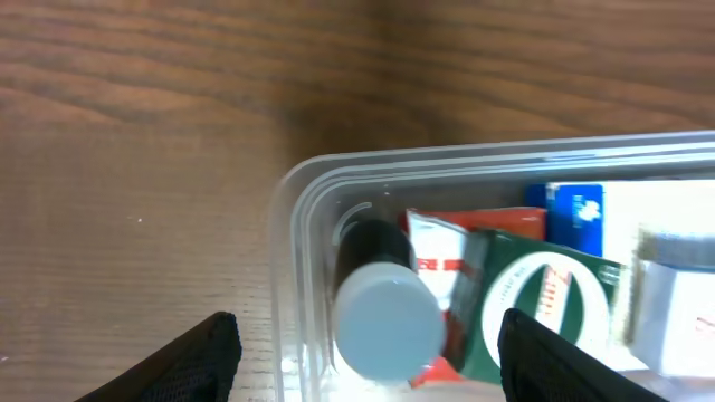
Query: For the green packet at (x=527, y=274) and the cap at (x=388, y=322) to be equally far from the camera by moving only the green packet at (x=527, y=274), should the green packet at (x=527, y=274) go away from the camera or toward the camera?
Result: Toward the camera
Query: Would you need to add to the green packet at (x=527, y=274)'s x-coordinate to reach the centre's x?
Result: No
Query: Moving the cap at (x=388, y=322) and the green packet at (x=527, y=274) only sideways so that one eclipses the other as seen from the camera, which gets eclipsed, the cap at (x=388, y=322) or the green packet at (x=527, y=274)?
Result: The green packet
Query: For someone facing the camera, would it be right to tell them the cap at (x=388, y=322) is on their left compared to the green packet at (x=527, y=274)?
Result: No
